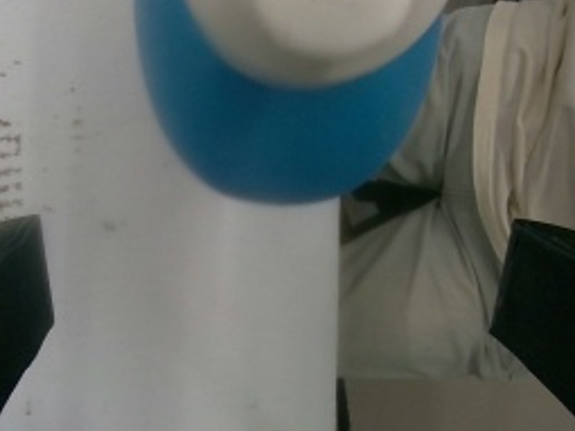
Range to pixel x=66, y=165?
About 32 centimetres from the camera.
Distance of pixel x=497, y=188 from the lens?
Close to 48 centimetres.
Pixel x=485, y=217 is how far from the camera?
Depth: 48 centimetres.
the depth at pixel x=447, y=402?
The camera is 111 centimetres from pixel x=447, y=402.
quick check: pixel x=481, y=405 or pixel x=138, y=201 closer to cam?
Pixel x=138, y=201, by the look of it.
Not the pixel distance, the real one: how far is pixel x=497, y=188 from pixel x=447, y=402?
Just about 78 centimetres.
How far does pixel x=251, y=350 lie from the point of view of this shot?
It's 35 centimetres away.
